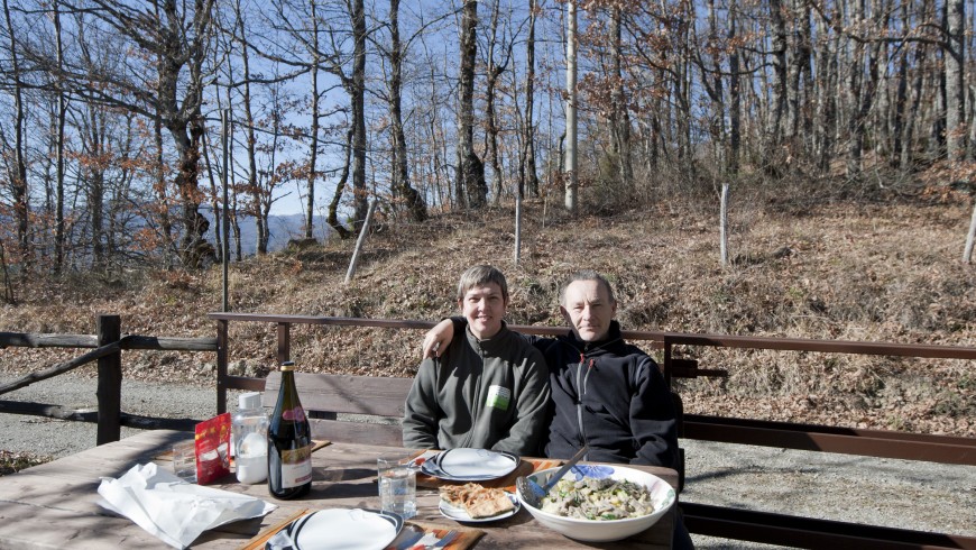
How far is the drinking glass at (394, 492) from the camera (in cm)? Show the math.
Edges: (396, 460), (397, 515)
Real span ≈ 16.6 cm
Span in the image = sqrt((397 - 396)^2 + (515 - 460)^2) = 55 px
Focal length ≈ 600 px
Distance = focal length * real span / span in the image = 600 * 16.6 / 55 = 181.1 cm
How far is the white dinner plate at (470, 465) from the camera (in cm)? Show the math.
Edges: (421, 465), (518, 464)
Real span ≈ 35.0 cm
Span in the image = sqrt((518 - 421)^2 + (465 - 464)^2) = 97 px
Distance = focal length * real span / span in the image = 600 * 35.0 / 97 = 216.5 cm
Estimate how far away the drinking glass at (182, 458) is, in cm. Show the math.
Edges: (187, 440), (191, 482)
Real span ≈ 15.3 cm
Span in the image = sqrt((191 - 187)^2 + (482 - 440)^2) = 42 px
Distance = focal length * real span / span in the image = 600 * 15.3 / 42 = 218.6 cm
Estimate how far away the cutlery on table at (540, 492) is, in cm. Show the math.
Edges: (585, 445), (532, 506)
Real span ≈ 24.1 cm
Span in the image = sqrt((585 - 532)^2 + (506 - 445)^2) = 81 px
Distance = focal length * real span / span in the image = 600 * 24.1 / 81 = 178.5 cm
